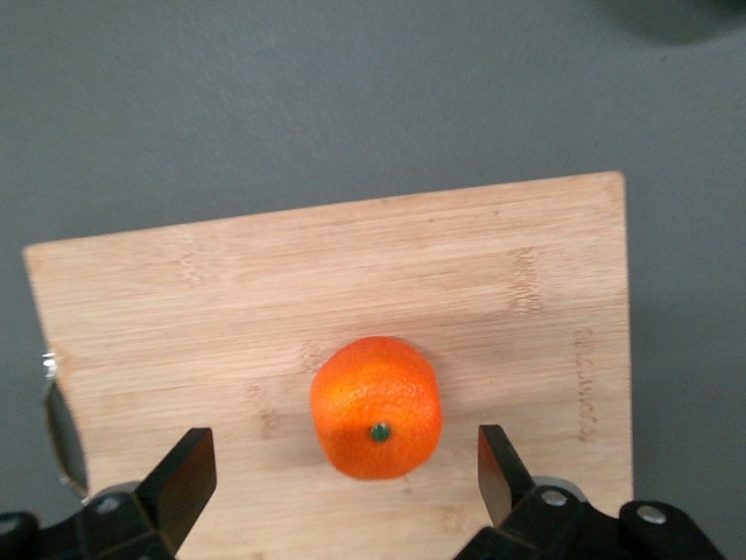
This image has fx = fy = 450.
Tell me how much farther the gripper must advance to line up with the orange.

0.042 m

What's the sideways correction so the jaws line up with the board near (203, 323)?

Left by 0.088 m

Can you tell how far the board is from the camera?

0.255 m

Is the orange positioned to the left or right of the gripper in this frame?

Right

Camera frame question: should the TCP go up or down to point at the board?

Up

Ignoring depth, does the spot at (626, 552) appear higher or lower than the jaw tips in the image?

Lower

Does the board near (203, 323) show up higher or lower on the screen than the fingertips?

Higher

